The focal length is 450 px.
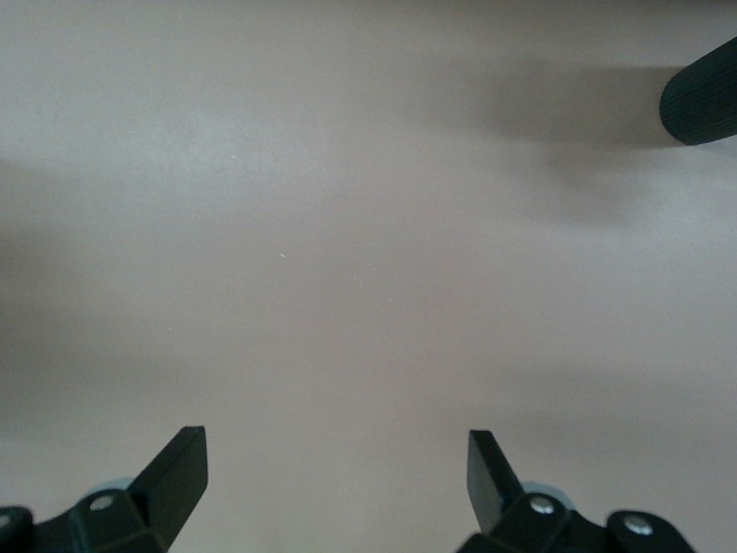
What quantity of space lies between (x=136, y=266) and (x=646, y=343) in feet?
2.251

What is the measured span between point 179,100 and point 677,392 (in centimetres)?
75.7

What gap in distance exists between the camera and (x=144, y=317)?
60.9cm

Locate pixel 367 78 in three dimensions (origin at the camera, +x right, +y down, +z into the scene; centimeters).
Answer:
(-0.4, -25.3, 56.3)

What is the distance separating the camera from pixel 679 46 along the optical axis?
0.540 meters

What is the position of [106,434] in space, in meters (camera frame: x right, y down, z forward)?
(-0.377, 0.223, 0.628)

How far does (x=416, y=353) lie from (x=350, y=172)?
25.2 cm

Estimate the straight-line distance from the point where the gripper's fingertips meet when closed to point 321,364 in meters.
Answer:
0.445

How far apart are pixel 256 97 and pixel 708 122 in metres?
0.530

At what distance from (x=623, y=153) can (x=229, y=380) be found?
0.594 m

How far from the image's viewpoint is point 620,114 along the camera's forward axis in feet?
1.810

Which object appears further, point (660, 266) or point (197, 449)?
point (660, 266)

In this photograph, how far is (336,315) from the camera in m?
0.594

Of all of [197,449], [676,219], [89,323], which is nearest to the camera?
[197,449]

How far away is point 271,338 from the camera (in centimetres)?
60.2

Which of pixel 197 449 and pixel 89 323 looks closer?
pixel 197 449

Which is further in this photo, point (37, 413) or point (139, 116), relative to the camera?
point (37, 413)

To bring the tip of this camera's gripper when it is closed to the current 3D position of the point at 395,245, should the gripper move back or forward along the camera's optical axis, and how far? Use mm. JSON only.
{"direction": "forward", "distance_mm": 418}

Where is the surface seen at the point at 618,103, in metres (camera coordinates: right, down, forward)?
(0.309, -0.218, 0.550)

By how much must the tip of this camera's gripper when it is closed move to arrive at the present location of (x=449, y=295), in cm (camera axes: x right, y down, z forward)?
(11.3, -3.7, 42.0)

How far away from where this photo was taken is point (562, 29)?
0.546 meters

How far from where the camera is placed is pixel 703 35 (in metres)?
0.538

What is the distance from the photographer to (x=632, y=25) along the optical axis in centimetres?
54.1

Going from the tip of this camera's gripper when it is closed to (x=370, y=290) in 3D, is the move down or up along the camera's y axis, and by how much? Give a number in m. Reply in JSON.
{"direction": "up", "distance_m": 0.043}

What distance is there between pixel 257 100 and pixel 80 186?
0.881 ft

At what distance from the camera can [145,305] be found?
60.7 cm

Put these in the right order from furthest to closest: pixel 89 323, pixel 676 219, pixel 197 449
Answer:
pixel 89 323 → pixel 676 219 → pixel 197 449
